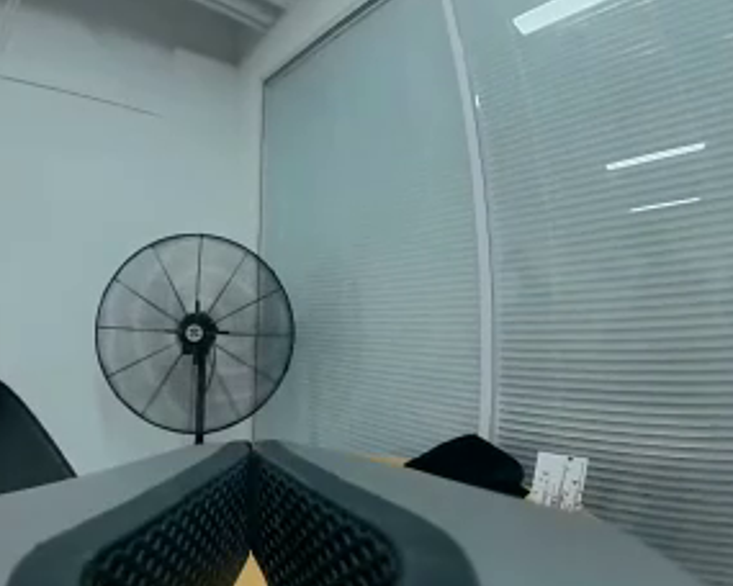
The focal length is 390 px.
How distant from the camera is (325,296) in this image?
1.406m

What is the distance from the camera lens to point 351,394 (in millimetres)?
1303

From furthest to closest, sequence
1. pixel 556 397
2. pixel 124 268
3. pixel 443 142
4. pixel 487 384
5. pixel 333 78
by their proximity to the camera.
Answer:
pixel 333 78 > pixel 124 268 > pixel 443 142 > pixel 487 384 > pixel 556 397

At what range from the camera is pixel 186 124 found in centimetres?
161.7

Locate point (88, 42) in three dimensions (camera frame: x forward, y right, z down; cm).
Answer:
(125.1, -121.8, -115.6)

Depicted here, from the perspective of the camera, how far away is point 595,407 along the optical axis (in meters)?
0.839

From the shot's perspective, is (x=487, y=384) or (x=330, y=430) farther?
(x=330, y=430)

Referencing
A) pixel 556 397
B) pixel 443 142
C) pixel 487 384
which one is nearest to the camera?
pixel 556 397

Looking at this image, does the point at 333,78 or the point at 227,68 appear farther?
the point at 227,68

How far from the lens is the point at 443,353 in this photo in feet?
3.610

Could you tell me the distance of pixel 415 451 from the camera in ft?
3.710

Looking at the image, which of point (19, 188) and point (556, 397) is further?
point (19, 188)

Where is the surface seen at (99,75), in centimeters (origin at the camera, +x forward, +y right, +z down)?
(129.6, -115.8, -97.9)

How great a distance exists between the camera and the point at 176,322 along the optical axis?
53.62 inches

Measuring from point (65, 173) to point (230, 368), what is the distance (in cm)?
105.2

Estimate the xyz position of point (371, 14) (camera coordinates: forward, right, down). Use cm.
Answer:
(128.3, 6.9, -104.9)

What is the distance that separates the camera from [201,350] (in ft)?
4.351

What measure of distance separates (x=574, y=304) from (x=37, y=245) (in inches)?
68.76

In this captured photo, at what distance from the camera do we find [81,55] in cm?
122.8

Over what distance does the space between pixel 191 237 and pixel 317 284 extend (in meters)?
0.515

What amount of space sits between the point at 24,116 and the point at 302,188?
121.5 centimetres

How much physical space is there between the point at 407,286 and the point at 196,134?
1282mm

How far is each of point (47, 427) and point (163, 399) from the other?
49.2cm
